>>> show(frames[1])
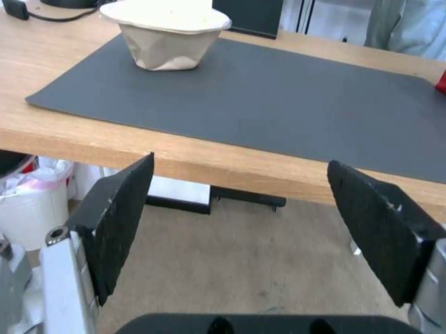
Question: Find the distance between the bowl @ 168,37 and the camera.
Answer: 33.5 cm.

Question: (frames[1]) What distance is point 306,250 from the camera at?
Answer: 114.7 cm.

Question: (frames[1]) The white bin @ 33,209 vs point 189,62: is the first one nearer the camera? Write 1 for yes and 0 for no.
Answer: 0

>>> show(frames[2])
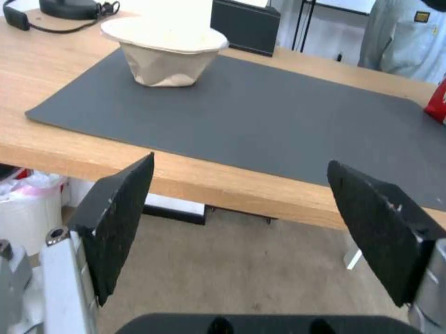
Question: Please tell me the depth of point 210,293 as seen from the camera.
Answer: 97.3 cm.

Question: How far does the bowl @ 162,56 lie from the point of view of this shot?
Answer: 34.3 cm.

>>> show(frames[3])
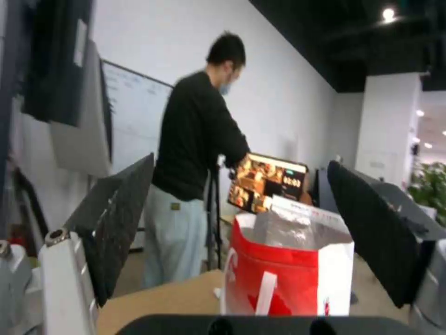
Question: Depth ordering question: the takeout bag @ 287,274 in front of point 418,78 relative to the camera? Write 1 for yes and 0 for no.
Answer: 1

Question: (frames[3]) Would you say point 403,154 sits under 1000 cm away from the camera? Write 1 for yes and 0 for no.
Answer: 1

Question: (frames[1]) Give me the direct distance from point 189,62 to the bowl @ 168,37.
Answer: 5.7 cm.

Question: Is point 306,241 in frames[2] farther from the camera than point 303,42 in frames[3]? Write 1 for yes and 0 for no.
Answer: 0

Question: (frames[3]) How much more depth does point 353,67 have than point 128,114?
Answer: 300.9 cm.

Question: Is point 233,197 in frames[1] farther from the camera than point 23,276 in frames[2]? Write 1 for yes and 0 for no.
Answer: 1

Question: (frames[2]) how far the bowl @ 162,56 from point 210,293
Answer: 82.6 cm.

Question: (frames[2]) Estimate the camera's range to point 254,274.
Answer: 106.5 cm.

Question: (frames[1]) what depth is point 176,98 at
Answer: 32.9 cm.

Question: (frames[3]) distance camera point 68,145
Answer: 157.5 cm.

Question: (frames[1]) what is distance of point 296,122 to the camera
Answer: 33.1 cm.

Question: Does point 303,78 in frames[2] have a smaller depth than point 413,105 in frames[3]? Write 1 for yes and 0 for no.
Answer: 1

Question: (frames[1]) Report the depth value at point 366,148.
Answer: 30.9 cm.

